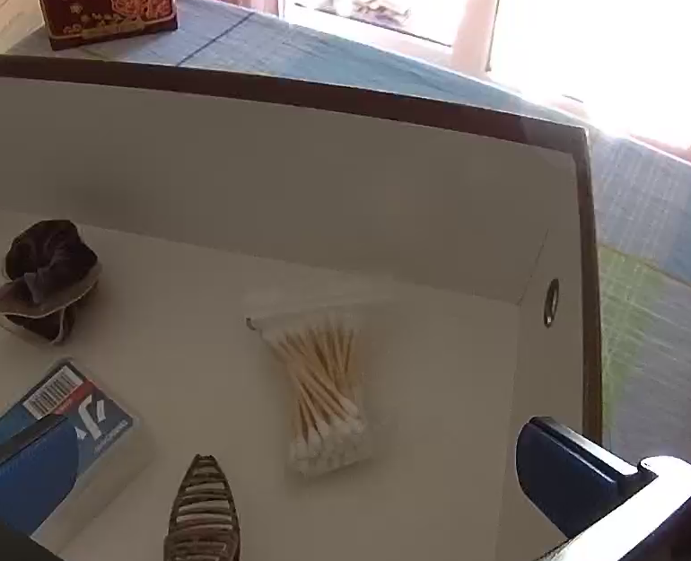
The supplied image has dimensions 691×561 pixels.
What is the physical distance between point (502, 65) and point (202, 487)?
5.138ft

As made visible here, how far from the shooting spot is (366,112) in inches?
10.61

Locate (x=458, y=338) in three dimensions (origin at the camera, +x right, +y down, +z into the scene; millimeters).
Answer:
(56, 29, 331)

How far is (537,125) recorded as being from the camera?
0.260 meters

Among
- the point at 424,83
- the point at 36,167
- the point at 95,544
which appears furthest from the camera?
the point at 424,83

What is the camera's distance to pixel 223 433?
11.64 inches

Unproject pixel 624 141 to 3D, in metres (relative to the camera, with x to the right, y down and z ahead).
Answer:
(0.201, -0.098, 0.445)

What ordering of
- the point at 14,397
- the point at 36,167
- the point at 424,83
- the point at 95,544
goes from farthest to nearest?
the point at 424,83 > the point at 36,167 > the point at 14,397 > the point at 95,544

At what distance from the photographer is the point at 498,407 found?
308 mm

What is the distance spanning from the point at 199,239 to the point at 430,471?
172mm

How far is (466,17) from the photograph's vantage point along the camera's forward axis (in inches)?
61.09

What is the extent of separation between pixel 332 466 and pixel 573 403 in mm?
118

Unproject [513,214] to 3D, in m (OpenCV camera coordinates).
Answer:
(0.075, -0.029, 0.292)

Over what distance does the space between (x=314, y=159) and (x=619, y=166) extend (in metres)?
0.244

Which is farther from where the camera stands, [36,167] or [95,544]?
[36,167]

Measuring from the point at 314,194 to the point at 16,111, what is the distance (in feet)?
0.523

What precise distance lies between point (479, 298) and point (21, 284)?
0.230 metres

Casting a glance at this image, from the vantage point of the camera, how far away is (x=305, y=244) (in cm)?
34.1

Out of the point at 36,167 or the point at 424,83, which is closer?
the point at 36,167

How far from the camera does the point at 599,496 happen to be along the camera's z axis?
10.1 cm

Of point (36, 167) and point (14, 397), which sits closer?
point (14, 397)

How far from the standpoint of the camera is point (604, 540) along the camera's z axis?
0.242 feet

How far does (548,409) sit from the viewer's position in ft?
0.783
